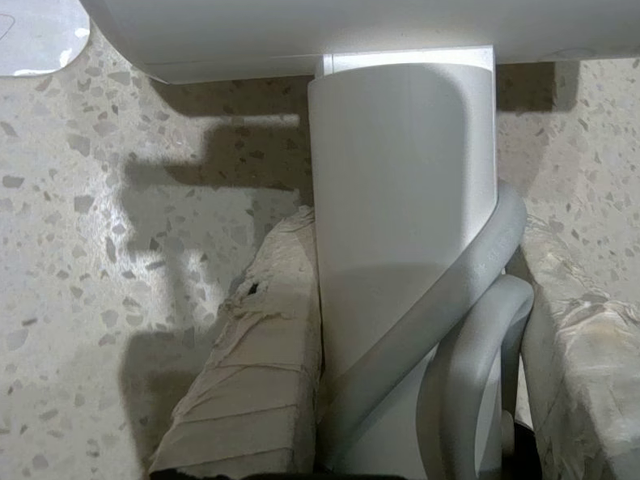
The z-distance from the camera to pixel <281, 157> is 15.5 centimeters.
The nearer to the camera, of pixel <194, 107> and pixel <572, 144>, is pixel <194, 107>.
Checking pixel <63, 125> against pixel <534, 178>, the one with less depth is pixel <63, 125>.
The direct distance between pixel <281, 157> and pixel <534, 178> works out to 8.5 centimeters.
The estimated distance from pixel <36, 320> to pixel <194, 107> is 7.0 centimeters.
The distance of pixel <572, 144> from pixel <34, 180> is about 16.6 centimeters.
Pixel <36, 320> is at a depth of 14.1 centimeters.
